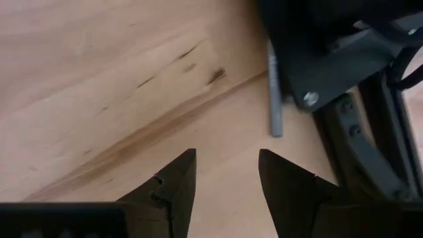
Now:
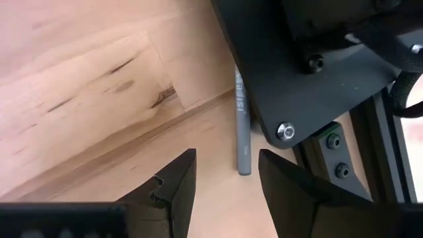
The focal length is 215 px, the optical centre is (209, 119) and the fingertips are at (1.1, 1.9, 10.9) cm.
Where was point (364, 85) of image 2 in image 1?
[370, 64]
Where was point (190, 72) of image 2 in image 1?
[237, 56]
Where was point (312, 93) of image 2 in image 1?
[330, 69]
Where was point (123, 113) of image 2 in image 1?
[188, 88]
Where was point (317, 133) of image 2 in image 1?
[334, 100]
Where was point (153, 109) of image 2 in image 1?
[209, 85]
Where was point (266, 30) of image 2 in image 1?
[294, 22]
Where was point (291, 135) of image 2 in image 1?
[315, 100]
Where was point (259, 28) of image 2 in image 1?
[289, 20]
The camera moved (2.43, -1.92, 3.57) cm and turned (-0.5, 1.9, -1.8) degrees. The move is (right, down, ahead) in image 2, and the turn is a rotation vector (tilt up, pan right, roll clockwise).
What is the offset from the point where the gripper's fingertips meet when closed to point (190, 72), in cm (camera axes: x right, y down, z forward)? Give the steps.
Match in image 1: (237, 56)
Lens distortion: small
Corrected for the turn = (237, 56) rotated by (0.5, -1.9, 1.8) degrees = (232, 55)
Shift in x = 232 - 190 = 42 px
Pixels from centre = 232 - 209 = 23 px
Depth = (focal length × move right - pixels from centre × move ahead) / shift = (215 × 2.43 - 23 × 3.57) / 42 = (522.45 - 82.11) / 42 = 440.34 / 42 = 10.5 cm
Right of the camera = (x - centre x) × depth / focal length = (190 - 209) × 10.5 / 215 = -0.9 cm
Down from the camera = (y - centre y) × depth / focal length = (72 - 119) × 10.5 / 215 = -2.3 cm
From the fingertips = (right, down, depth) - fingertips = (-0.9, -2.3, 10.5) - (1.1, 1.9, 10.9) = (-2.0, -4.2, -0.4) cm
Would the fingertips close on that exact spot? no
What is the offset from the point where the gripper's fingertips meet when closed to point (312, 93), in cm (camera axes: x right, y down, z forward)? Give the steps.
Match in image 1: (330, 69)
Lens distortion: small
Corrected for the turn = (330, 69) rotated by (0.5, -1.9, 1.8) degrees = (323, 72)
Shift in y = 72 - 93 = -21 px
Pixels from centre = 72 - 119 = -47 px
Depth = (focal length × move down - pixels from centre × move ahead) / shift = (215 × (-1.92) - (-47) × 3.57) / (-21) = (-412.8 - (-167.79)) / (-21) = -245.01 / (-21) = 11.7 cm
Right of the camera = (x - centre x) × depth / focal length = (312 - 209) × 11.7 / 215 = 5.6 cm
Down from the camera = (y - centre y) × depth / focal length = (93 - 119) × 11.7 / 215 = -1.4 cm
From the fingertips = (right, down, depth) - fingertips = (5.6, -1.4, 11.7) - (1.1, 1.9, 10.9) = (4.5, -3.3, 0.8) cm
Would the fingertips close on that exact spot? no
